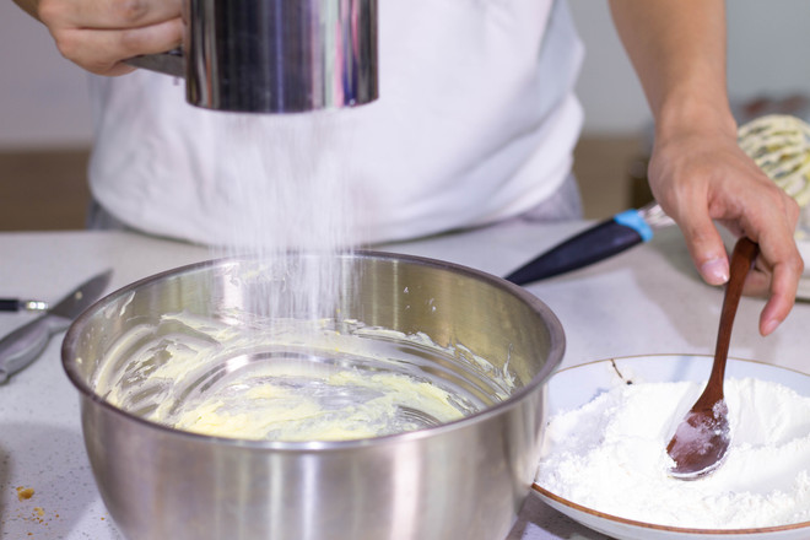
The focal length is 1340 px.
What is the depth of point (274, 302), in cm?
70.9
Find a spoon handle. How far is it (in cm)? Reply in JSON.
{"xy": [732, 303], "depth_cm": 76.9}
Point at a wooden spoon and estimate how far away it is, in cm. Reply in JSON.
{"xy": [711, 404], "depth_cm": 70.6}
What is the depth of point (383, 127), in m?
0.994
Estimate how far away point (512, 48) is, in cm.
101.8
